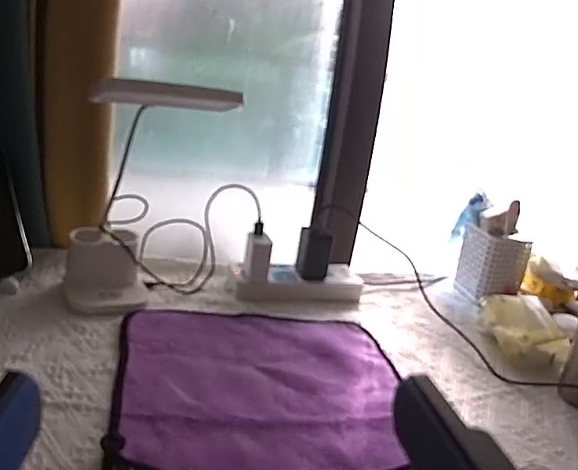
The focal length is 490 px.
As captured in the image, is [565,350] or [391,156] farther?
[391,156]

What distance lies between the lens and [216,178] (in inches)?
31.87

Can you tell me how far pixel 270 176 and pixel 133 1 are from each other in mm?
376

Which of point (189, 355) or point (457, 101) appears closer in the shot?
point (189, 355)

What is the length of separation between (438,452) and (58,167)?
1.996ft

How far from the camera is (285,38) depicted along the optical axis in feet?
2.484

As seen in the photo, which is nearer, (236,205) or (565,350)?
(565,350)

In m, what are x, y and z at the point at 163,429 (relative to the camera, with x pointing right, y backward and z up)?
(-0.100, -0.364, -0.160)

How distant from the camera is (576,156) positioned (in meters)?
1.003

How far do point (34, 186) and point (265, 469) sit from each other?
0.468 metres

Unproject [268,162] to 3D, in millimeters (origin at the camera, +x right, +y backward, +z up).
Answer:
(-34, -827, 125)

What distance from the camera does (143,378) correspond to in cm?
42.2

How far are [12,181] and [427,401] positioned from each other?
0.596 metres

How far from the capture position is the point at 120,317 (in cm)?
52.4

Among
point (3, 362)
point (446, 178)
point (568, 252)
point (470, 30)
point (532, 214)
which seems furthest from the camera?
point (568, 252)

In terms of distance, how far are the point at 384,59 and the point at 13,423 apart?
2.601 feet

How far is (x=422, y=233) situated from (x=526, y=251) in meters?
0.254

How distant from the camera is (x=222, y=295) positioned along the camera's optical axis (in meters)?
0.632

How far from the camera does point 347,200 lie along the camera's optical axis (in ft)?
2.746

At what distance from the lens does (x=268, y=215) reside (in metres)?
0.864

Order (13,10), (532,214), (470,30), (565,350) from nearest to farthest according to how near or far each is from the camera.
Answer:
(13,10), (565,350), (470,30), (532,214)

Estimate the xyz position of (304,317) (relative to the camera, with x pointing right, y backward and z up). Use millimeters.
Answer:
(21, -614, -105)

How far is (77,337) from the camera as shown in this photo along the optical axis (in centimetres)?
46.4
